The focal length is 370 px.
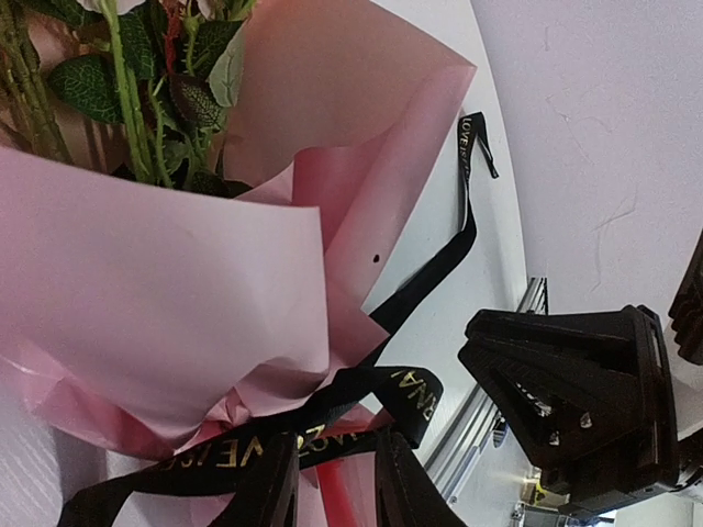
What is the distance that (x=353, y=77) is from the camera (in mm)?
157

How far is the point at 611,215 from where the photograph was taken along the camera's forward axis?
1.761ft

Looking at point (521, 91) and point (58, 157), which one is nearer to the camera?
point (58, 157)

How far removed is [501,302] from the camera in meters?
0.525

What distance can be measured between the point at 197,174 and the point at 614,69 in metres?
0.648

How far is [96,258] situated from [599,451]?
200mm

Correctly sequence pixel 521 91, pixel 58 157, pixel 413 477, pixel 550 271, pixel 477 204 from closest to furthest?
pixel 413 477 < pixel 58 157 < pixel 477 204 < pixel 521 91 < pixel 550 271

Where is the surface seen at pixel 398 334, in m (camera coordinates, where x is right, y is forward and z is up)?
(0.047, 0.306, -0.065)

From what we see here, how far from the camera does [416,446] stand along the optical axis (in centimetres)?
15.0

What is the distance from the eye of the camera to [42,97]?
95 mm

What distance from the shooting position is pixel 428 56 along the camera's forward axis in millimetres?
132

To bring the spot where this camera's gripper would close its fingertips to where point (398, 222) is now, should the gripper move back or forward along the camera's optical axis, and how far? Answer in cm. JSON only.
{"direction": "forward", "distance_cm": 4.1}

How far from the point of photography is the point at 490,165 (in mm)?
493

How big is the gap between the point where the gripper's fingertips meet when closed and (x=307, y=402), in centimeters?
2.6

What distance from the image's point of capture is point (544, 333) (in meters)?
0.140

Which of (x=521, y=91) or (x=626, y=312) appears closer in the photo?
(x=626, y=312)

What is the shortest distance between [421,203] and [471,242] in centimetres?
9.7

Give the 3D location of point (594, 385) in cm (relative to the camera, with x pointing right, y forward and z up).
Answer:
(10.0, 11.8, -5.1)

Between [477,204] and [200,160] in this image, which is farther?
[477,204]

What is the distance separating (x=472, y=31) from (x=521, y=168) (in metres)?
0.258

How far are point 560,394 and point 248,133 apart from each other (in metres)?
0.198

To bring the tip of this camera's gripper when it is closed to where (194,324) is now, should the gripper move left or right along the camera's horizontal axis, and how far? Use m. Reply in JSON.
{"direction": "left", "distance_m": 0.027}

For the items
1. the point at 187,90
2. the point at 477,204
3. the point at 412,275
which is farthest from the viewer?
the point at 477,204

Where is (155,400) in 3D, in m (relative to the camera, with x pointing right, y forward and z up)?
(-0.045, 0.078, -0.034)

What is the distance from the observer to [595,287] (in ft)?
1.955

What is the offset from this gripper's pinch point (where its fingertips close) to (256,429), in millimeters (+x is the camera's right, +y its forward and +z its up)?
(-28, 16, -4)

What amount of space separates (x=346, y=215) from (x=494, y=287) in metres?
0.422
